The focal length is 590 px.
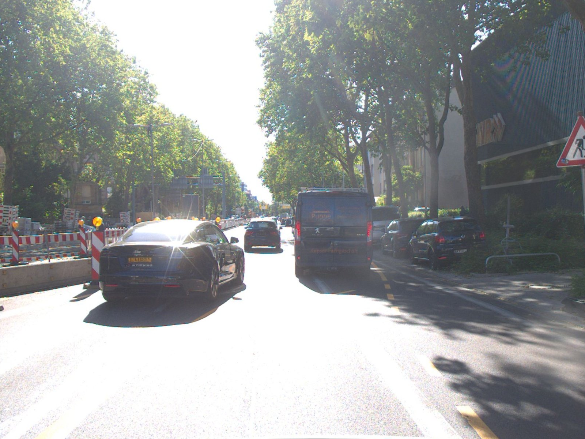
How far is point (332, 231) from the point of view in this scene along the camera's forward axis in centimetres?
1465

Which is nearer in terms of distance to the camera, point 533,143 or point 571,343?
point 571,343

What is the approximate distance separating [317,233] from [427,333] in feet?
23.1

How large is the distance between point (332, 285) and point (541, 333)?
6205 millimetres

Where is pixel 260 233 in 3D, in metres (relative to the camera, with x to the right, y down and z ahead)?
(-1.47, 0.62, 26.90)

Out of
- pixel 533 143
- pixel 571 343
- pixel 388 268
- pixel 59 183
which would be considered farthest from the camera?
pixel 59 183

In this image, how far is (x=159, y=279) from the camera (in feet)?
30.5

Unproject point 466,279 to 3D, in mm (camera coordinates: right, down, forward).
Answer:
(4243, 1397, 14276)

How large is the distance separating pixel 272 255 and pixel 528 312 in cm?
1530

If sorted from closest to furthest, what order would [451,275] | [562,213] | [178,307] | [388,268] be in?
1. [178,307]
2. [451,275]
3. [388,268]
4. [562,213]

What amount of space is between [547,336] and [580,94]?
2337 cm

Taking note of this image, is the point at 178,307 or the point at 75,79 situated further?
the point at 75,79

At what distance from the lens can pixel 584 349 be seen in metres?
6.87

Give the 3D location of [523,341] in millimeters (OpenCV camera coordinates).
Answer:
(2905, 1458, 7324)

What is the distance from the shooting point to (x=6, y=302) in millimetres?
10940

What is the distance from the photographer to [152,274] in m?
9.48

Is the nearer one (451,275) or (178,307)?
(178,307)

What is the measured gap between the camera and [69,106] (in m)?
40.9

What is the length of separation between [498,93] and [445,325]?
32.3 m

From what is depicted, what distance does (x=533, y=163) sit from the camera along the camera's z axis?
17.1 meters

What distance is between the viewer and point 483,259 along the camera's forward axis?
15.5 m

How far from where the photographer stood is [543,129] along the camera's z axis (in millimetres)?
31286

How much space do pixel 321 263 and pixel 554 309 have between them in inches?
244
